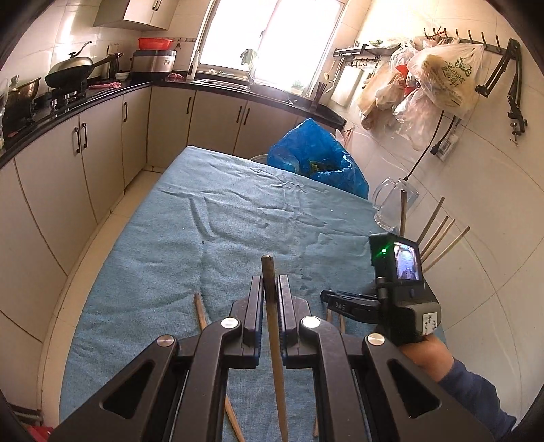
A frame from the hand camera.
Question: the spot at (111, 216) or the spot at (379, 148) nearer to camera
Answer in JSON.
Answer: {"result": "spot at (379, 148)"}

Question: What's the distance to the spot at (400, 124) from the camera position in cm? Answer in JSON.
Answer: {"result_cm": 75.0}

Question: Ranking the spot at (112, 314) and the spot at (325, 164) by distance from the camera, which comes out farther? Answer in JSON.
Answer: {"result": "spot at (325, 164)"}

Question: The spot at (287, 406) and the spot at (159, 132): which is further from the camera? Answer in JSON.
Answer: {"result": "spot at (159, 132)"}

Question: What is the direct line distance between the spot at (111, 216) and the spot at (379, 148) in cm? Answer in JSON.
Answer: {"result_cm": 167.3}

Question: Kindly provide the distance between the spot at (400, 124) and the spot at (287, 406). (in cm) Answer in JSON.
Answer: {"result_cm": 107.3}

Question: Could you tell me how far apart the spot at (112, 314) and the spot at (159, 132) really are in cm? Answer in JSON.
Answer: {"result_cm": 154.9}

